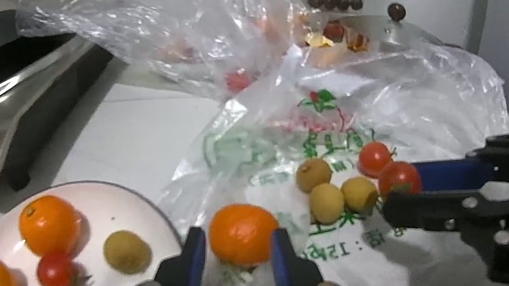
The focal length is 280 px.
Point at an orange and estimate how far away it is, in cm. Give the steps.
Location: (240, 229)
Edges: (232, 265), (250, 205)
Size in the image = sqrt((250 - 232)^2 + (265 - 205)^2) = 63 px
Physical size: about 3.3 cm
Depth = focal length * physical size / size in the image = 280 * 3.3 / 63 = 14.7 cm
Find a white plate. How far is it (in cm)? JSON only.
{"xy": [106, 206], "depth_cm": 17.8}
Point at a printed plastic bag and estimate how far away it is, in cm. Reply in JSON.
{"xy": [197, 5], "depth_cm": 26.4}
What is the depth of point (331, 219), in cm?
17.2
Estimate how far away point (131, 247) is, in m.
0.143
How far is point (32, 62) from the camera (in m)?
0.256
